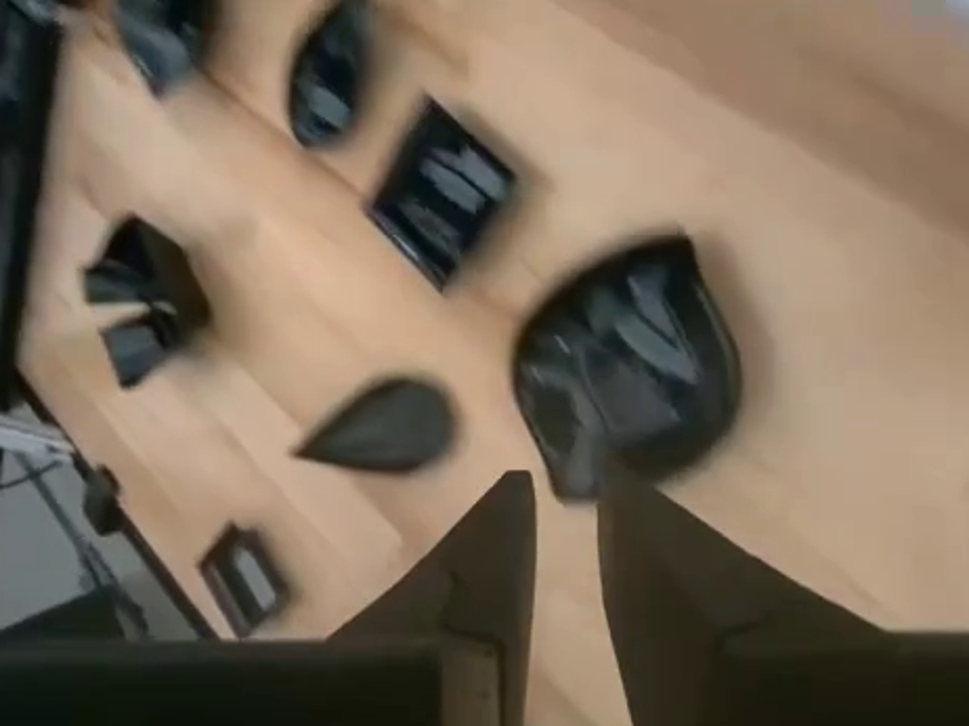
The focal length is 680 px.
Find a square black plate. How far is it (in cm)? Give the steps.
Position in the image: (447, 189)
Endpoints: (394, 244), (477, 141)
Apparent size = sqrt((477 - 394)^2 + (244 - 141)^2) = 132 px
Actual size: about 6.0 cm
Distance from the camera = focal length * actual size / apparent size = 680 * 6.0 / 132 = 30.9 cm
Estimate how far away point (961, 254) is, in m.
0.22
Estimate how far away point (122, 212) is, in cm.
45.9
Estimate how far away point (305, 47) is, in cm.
31.8
